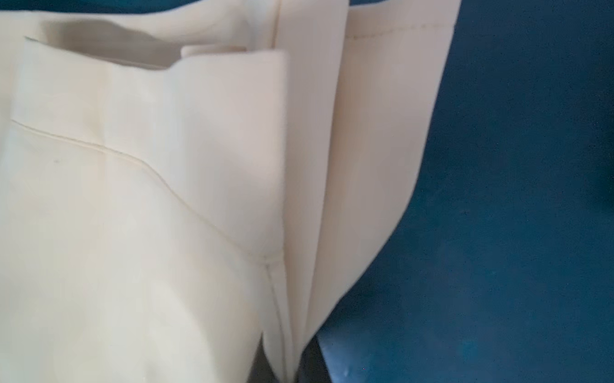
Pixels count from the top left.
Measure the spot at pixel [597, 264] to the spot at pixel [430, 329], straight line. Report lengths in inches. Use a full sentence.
The spot at pixel [597, 264] and the spot at pixel [430, 329] are 3.9 in apart.
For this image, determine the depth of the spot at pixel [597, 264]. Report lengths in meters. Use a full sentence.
From the lens, the spot at pixel [597, 264] is about 0.188 m away.
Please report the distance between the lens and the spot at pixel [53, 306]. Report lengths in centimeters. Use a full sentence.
The spot at pixel [53, 306] sits 14.5 cm from the camera.
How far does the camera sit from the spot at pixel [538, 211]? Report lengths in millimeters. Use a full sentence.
Along the camera's viewing axis, the spot at pixel [538, 211] is 184 mm out.
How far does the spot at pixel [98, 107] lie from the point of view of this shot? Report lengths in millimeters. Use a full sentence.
Seen from the camera, the spot at pixel [98, 107] lies at a depth of 139 mm.
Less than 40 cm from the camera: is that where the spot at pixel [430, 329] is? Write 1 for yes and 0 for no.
1
